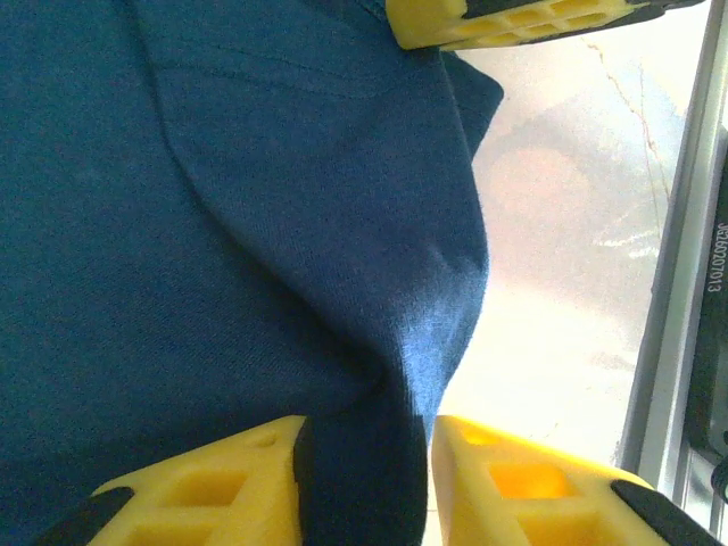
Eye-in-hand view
**Is the point at (x=234, y=397) or the point at (x=569, y=340) the nearer one?**
the point at (x=234, y=397)

**Is the point at (x=331, y=74) or the point at (x=683, y=83) the nearer one?**
the point at (x=331, y=74)

**Is the point at (x=521, y=330) or the point at (x=447, y=495) the nearer one?**
the point at (x=447, y=495)

**Estimate the distance between the camera and the point at (x=436, y=27).**
119 millimetres

**Find the distance between the point at (x=683, y=83) and the point at (x=521, y=330).**
203 millimetres

**Could you tell me how far apart the point at (x=569, y=340) and the point at (x=447, y=495) really are?**
115 millimetres

**How far apart, point to point, are the point at (x=331, y=74) and the point at (x=436, y=27)?**
33 millimetres

